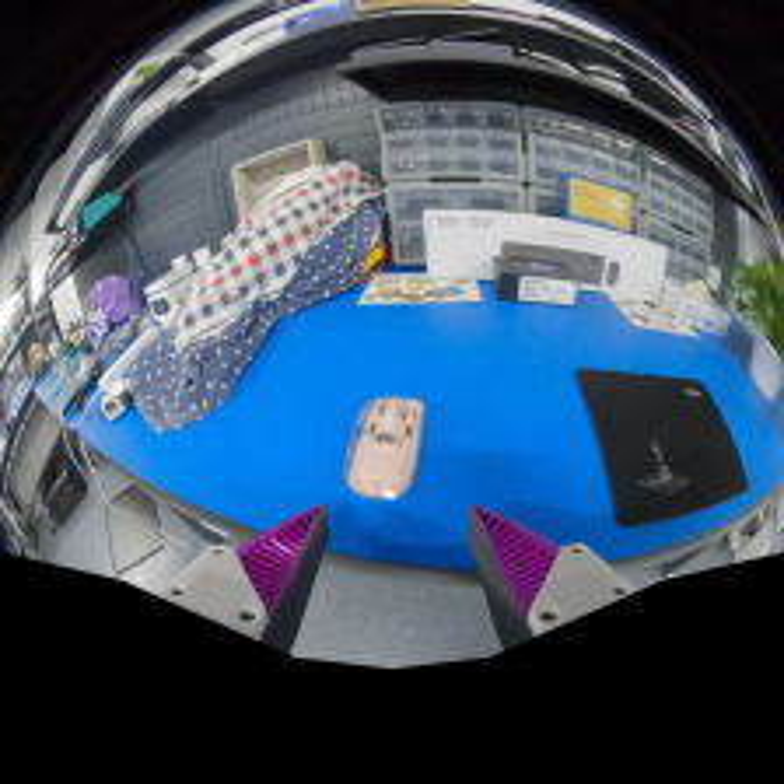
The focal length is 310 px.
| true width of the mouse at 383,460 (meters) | 0.057 |
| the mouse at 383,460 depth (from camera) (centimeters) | 24.2 |
